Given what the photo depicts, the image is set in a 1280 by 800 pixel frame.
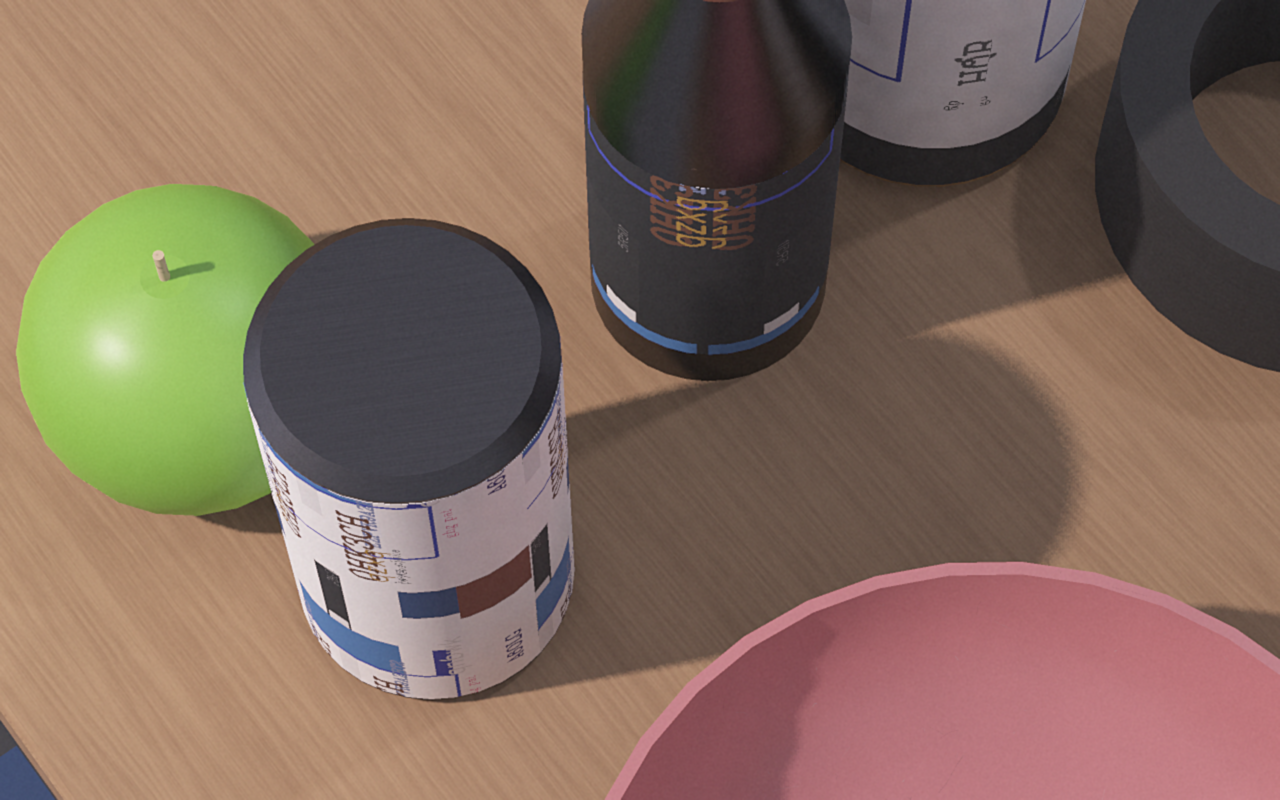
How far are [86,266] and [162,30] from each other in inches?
5.04

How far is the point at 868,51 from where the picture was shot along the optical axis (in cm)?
73.9

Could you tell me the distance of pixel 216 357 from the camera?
0.695m

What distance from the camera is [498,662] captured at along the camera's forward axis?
0.716m

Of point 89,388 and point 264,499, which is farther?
point 264,499

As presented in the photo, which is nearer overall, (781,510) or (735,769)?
(735,769)

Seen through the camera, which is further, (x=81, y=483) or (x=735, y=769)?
(x=81, y=483)

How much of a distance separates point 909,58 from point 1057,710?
0.158 meters

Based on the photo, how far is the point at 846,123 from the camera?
773mm

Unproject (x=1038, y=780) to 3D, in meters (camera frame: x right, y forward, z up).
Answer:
(0.092, 0.712, -0.088)

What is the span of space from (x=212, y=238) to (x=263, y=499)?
3.09 inches

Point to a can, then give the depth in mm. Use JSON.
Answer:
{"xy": [416, 453], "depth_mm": 624}

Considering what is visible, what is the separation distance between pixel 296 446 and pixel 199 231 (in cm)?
9.8

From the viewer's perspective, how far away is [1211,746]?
0.700 m

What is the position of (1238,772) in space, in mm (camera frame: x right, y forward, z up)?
(135, 697, -84)

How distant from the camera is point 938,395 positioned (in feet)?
2.511

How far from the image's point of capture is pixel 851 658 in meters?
0.701

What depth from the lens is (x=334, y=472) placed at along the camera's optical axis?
2.048 ft
